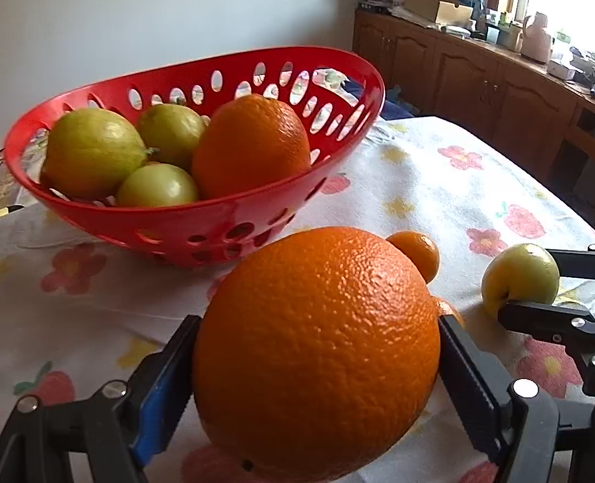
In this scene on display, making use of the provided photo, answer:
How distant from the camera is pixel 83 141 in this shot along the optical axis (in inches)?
6.02

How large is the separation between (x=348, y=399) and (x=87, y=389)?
0.155 meters

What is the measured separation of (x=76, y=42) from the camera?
4.298 ft

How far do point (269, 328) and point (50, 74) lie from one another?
2.115m

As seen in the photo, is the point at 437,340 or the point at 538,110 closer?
the point at 437,340

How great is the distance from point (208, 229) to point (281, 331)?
73mm

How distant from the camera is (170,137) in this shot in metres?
0.226

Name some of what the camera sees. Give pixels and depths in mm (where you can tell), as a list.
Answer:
- wooden cabinet (491,84): 1139 mm
- red perforated basket (238,228)
- orange (251,145): 186 mm

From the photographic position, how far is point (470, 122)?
1.330m

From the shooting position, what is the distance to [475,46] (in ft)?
3.699

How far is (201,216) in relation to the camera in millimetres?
126

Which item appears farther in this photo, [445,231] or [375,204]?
[375,204]

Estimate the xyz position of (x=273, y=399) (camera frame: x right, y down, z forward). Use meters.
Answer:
(-0.006, 0.037, 0.072)

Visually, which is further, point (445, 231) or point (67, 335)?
point (445, 231)

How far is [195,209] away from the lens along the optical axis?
4.72 inches

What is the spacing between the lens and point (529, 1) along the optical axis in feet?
3.770

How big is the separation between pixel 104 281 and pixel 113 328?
1.59 inches

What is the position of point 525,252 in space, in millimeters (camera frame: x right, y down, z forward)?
(128, 7, 159)
